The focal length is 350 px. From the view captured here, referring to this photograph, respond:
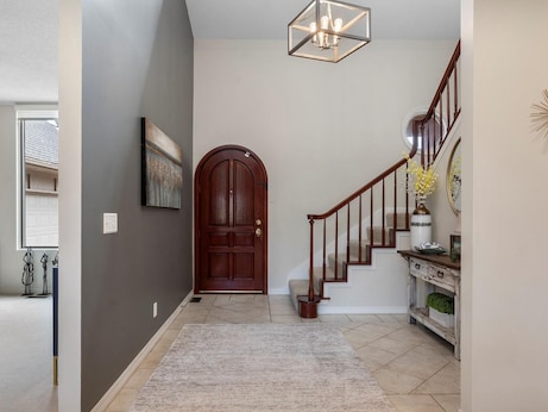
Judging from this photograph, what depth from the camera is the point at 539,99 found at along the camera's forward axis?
189 cm

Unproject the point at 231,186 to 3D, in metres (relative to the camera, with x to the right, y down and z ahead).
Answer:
(-0.64, -0.29, 5.21)

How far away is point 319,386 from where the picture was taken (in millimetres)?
2321

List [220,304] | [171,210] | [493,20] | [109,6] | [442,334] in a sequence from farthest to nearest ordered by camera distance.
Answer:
[220,304] > [171,210] > [442,334] > [109,6] > [493,20]

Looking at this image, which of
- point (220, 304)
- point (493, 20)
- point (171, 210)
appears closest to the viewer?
point (493, 20)

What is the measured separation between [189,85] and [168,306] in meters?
3.05

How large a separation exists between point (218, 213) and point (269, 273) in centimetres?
117

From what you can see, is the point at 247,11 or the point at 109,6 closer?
the point at 109,6

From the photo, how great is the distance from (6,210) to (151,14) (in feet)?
12.8

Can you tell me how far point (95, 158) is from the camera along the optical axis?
1955mm

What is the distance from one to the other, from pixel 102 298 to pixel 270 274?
3.32 m

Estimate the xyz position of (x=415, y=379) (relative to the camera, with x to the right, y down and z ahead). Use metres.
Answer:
(1.00, 1.23, 2.49)

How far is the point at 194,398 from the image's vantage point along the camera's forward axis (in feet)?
7.01

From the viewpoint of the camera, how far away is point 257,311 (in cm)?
423

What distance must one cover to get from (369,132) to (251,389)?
4.13m

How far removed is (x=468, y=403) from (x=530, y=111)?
1569 millimetres

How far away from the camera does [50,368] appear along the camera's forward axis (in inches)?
103

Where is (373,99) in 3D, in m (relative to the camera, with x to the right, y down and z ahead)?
(1.48, -1.58, 5.34)

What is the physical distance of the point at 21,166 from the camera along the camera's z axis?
17.2 feet

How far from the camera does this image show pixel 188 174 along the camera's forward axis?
4.86m

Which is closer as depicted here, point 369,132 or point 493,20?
point 493,20

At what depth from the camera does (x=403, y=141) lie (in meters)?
5.31

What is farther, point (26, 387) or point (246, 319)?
point (246, 319)
